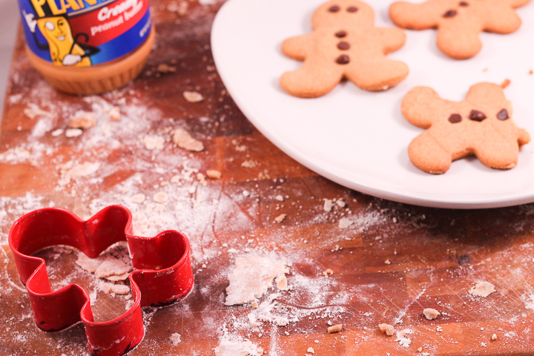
Query: For a two-finger grasp, how wide is the gingerbread man cookie seen at 463,129? Reply in plain English.
Result: The gingerbread man cookie seen at 463,129 has a width of 0.071 m.
Query: Would you mind estimating how wide the dough crumb seen at 252,279 is? Reply in plain English.
Result: The dough crumb seen at 252,279 has a width of 0.024 m.
Query: From this vantage point, how far off is the gingerbread man cookie seen at 463,129? Reply in plain English.
Result: The gingerbread man cookie seen at 463,129 sits 0.465 m from the camera.
Query: How far is the dough crumb seen at 252,279 from where the picture was taken? Reply in plain English.
Result: The camera is separated from the dough crumb seen at 252,279 by 0.447 m.
